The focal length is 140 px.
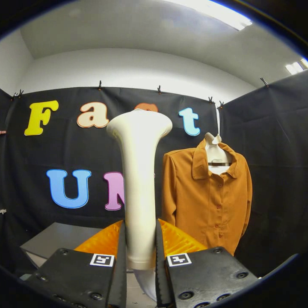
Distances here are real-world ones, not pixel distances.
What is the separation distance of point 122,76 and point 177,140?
831 millimetres

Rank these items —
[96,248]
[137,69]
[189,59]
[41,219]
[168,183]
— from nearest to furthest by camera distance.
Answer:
1. [96,248]
2. [168,183]
3. [41,219]
4. [137,69]
5. [189,59]

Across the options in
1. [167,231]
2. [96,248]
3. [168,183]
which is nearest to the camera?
[96,248]

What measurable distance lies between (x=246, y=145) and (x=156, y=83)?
998 mm

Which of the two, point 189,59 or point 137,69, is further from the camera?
point 189,59

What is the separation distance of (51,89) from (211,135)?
4.078 feet

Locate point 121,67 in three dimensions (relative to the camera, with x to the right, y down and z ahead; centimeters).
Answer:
(-28.6, -95.8, 107.0)

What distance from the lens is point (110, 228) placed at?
10.6cm

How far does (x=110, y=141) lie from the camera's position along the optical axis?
93.0cm

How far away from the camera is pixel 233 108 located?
1.144 metres

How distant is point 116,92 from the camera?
0.988 metres

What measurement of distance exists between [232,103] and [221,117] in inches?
8.84

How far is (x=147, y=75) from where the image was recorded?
1137 mm

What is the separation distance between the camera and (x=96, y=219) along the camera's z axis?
82.0 cm

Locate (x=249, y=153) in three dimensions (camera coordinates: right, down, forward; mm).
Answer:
(769, -15, 934)

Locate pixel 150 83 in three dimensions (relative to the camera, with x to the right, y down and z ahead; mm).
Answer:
(-22, -740, 1125)

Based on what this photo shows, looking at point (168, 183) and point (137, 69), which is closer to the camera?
point (168, 183)

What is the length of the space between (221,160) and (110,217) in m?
0.827

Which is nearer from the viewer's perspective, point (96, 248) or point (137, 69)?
point (96, 248)

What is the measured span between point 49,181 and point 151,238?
3.114 feet

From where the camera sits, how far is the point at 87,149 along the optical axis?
2.834 feet

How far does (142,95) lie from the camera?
1.061m

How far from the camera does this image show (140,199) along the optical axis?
0.403ft
